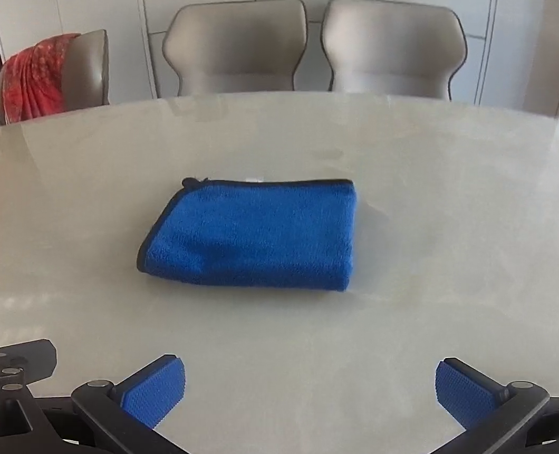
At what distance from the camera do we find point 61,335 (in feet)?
0.974

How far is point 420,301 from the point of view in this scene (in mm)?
308

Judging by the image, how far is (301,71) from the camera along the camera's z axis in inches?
50.66

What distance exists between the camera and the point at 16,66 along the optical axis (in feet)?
3.103

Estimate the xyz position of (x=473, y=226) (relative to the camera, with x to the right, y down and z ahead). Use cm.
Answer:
(20.5, -0.4, 38.2)

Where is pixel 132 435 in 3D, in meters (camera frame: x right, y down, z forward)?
(-0.030, 0.039, 0.065)

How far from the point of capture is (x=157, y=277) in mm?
346

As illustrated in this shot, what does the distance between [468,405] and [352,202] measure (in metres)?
0.289

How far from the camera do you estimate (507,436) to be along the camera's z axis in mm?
59

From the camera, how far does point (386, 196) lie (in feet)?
1.397

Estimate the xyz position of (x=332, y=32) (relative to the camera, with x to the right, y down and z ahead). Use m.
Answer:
(0.147, -0.588, 1.075)

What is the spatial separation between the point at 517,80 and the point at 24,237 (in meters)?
1.561

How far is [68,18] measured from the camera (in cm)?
123.6

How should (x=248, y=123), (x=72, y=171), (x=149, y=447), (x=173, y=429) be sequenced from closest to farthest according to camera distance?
(x=149, y=447) < (x=173, y=429) < (x=72, y=171) < (x=248, y=123)

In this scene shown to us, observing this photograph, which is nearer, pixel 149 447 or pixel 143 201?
pixel 149 447

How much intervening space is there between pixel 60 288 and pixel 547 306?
45.9cm

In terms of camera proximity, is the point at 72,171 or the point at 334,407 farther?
the point at 72,171

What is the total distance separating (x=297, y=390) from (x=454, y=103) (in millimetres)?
621

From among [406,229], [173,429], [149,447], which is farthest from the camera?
[406,229]

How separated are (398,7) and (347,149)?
843 mm

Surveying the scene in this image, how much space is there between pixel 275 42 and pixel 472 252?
967 millimetres

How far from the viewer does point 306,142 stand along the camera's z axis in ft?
1.754
